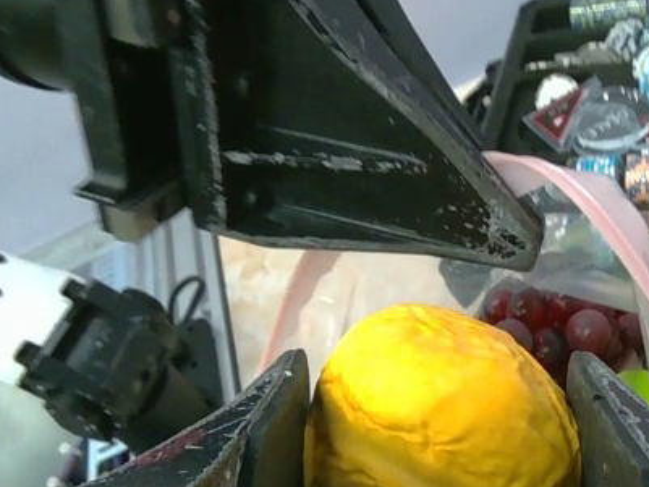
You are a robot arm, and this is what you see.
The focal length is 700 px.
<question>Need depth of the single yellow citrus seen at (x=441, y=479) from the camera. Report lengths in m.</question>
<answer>~0.113 m</answer>
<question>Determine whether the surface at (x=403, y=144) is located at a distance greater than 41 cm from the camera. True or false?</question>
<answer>false</answer>
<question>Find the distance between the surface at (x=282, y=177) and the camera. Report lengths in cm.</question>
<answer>~18.5 cm</answer>
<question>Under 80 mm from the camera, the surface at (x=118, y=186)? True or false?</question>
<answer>false</answer>
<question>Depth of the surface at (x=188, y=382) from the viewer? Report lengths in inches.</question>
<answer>~21.0 in</answer>
